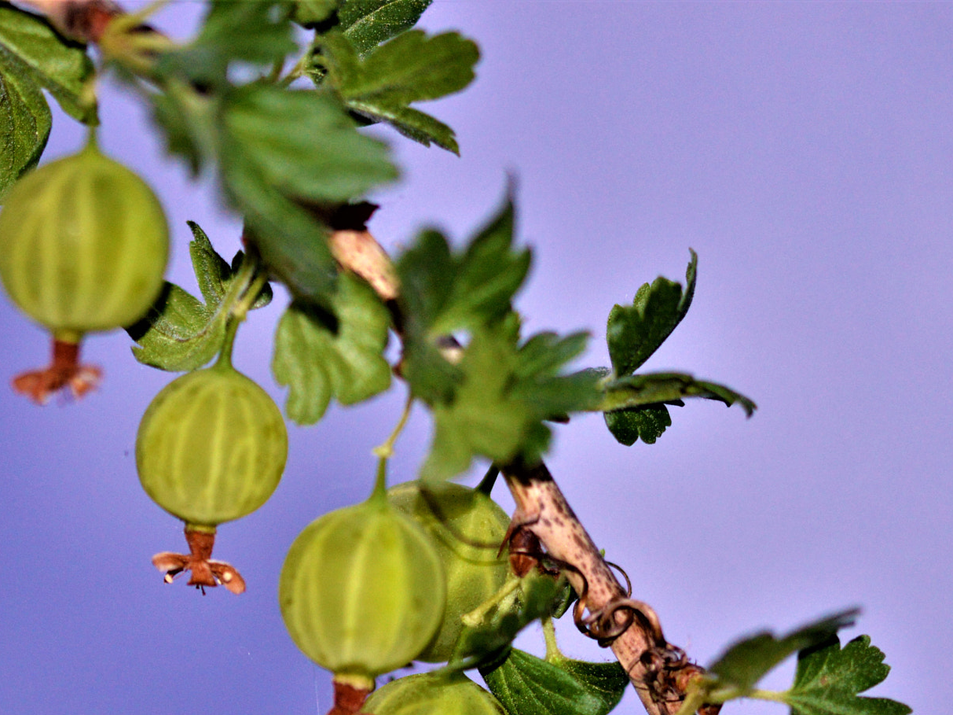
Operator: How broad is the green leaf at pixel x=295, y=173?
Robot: About 0.7 inches.
